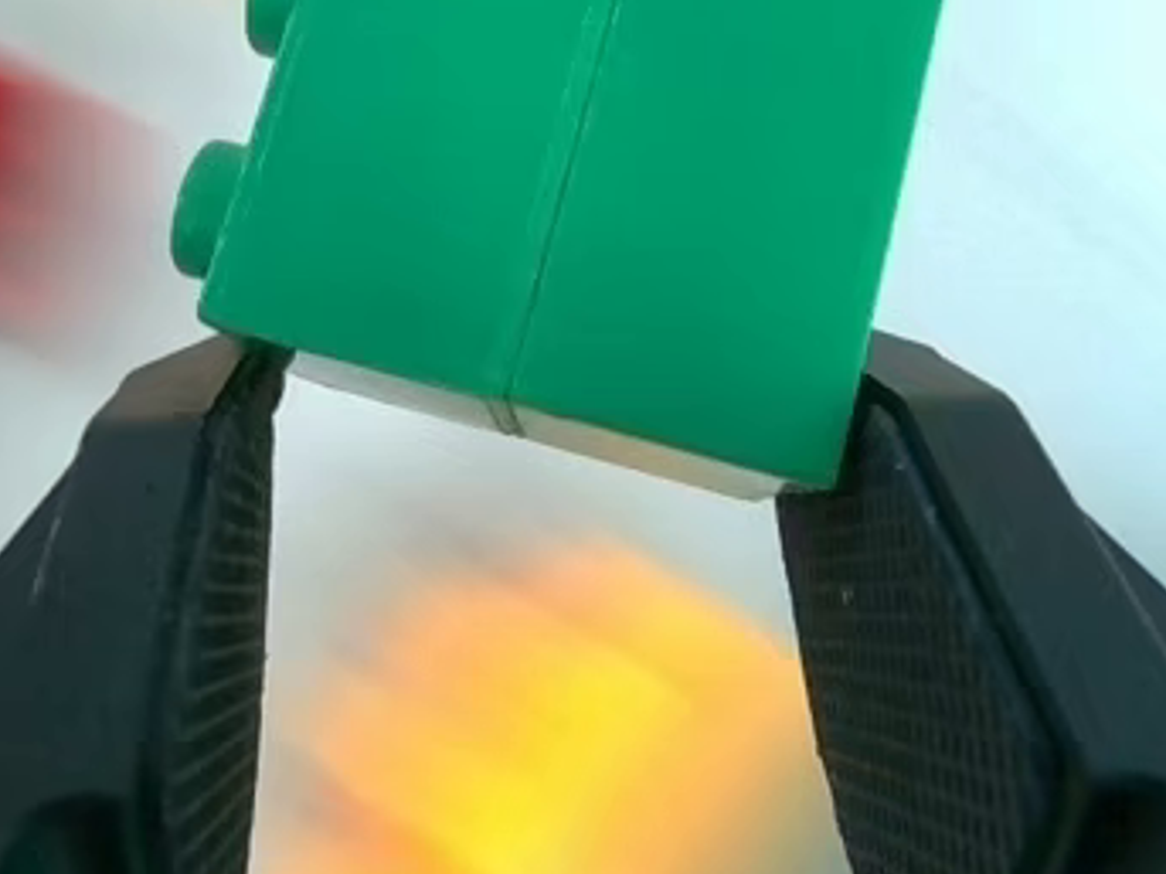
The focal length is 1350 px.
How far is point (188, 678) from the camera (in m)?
0.065
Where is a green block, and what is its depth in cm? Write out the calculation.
Position in the image: (372, 236)
Edges: (272, 79), (564, 159)
Size in pixels = sqrt((564 - 272)^2 + (159 - 79)^2) = 303 px
Actual size ≈ 2.0 cm
Distance from the camera = focal length * actual size / size in pixels = 1350 * 2.0 / 303 = 8.9 cm
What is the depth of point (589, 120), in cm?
8.7
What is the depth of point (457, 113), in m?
0.088
